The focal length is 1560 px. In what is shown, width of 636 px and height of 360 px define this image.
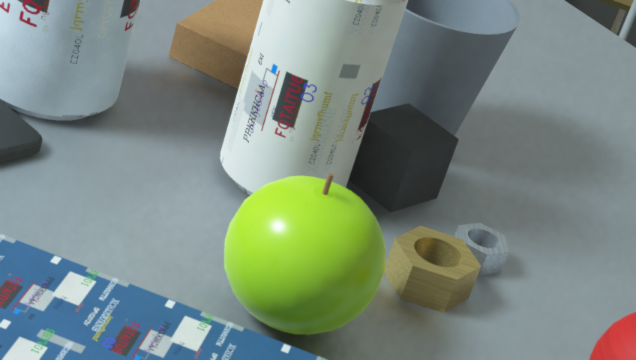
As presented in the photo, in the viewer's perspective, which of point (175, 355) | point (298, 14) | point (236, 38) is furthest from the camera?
point (236, 38)

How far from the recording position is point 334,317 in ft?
2.24

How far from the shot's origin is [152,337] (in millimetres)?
657

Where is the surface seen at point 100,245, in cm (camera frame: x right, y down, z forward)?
(-10.1, 3.1, 72.5)

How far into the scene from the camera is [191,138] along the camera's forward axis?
832mm

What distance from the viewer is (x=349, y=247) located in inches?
26.53

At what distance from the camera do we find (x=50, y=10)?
2.524 ft

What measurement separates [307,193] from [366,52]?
9.9 centimetres

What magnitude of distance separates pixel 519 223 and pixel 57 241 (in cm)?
26.5

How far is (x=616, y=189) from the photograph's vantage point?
91.7 centimetres

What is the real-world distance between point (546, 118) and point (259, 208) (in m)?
0.34

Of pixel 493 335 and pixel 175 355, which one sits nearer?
pixel 175 355

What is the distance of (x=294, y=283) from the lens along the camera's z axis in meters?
0.67

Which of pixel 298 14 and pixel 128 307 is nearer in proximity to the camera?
pixel 128 307

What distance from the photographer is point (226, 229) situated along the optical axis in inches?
30.15

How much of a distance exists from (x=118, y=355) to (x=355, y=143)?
20.2 cm

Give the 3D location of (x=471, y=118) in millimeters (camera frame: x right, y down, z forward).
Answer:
(93, -37, 943)
